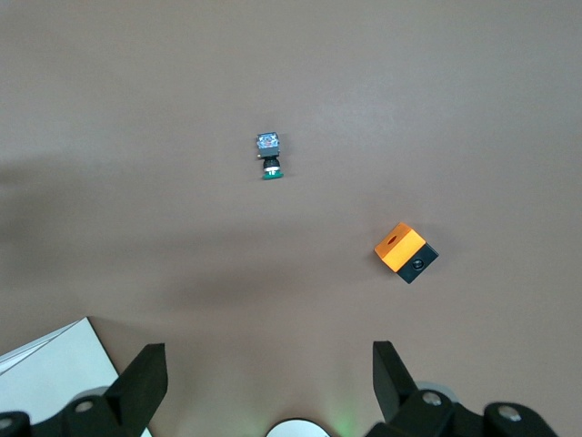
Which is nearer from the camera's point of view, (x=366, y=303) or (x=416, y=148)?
(x=416, y=148)

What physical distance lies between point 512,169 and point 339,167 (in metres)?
0.312

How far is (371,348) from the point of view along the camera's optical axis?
69.9 cm

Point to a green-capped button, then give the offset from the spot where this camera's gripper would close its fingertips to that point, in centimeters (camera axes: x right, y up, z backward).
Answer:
(268, 155), offset (-3.2, 17.3, -45.5)

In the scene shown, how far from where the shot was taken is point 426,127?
2.050 ft

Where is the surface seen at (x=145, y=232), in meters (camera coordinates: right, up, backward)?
(-0.285, -0.025, -0.678)

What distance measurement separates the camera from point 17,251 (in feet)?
2.277

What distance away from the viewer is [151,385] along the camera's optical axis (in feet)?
0.441

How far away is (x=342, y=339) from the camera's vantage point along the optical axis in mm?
699

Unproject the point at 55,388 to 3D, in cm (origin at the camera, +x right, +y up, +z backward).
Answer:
(-38.9, -27.6, -57.1)

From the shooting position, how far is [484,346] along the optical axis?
27.11 inches

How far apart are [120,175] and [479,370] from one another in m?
0.799

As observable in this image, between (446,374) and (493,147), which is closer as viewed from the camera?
(493,147)

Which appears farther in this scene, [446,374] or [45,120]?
[446,374]

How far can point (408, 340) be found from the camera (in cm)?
69.3

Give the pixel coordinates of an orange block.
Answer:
(405, 252)

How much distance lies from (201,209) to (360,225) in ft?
0.988

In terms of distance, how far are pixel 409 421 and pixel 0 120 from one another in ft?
2.755

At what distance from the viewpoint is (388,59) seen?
23.95 inches
